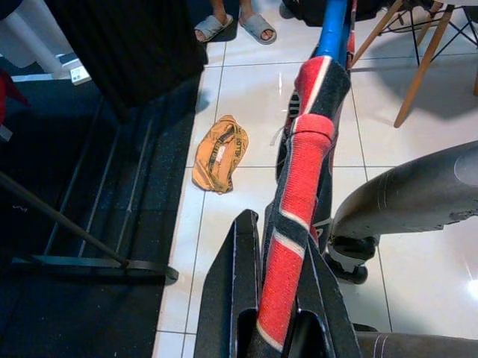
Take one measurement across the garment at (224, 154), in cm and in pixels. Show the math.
True size ≈ 16.2 cm
Edge pixels: (198, 145), (240, 160)
Size in pixels = sqrt((240 - 198)^2 + (160 - 145)^2) = 45 px
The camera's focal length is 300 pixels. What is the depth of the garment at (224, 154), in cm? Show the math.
Distance = focal length * true size / size in pixels = 300 * 16.2 / 45 = 108.0 cm
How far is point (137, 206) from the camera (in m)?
1.024
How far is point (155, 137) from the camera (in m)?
1.151
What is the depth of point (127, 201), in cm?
103.5
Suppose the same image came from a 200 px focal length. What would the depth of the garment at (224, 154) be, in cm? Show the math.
Distance = focal length * true size / size in pixels = 200 * 16.2 / 45 = 72.0 cm
